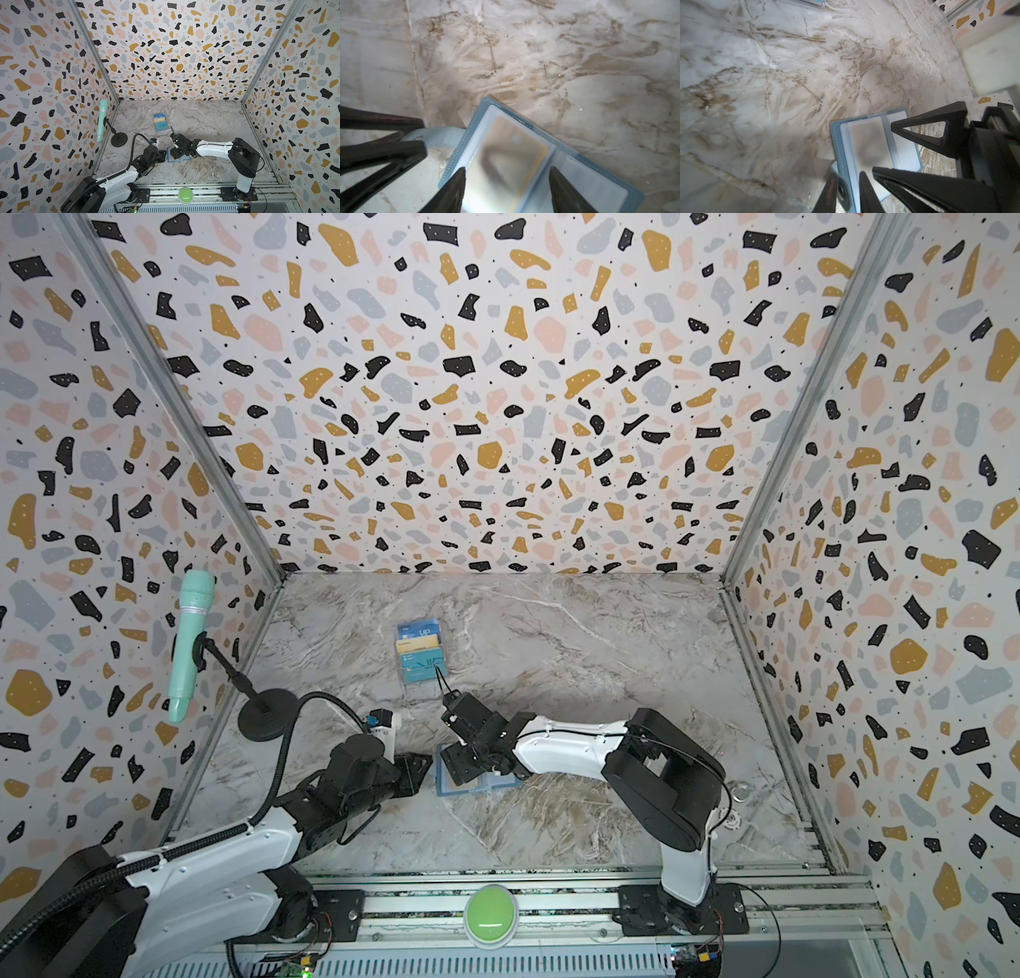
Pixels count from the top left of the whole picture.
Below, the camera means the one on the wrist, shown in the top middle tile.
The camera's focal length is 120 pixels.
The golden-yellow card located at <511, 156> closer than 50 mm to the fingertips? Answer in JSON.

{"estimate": true}

